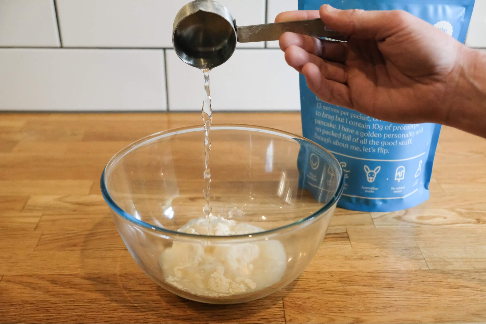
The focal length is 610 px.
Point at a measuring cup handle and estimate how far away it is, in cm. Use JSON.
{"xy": [282, 28], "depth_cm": 53.1}
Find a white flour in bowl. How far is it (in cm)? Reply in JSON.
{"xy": [223, 261], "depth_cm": 47.7}
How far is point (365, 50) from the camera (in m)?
0.578
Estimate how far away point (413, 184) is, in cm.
62.7
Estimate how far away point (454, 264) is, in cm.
55.6
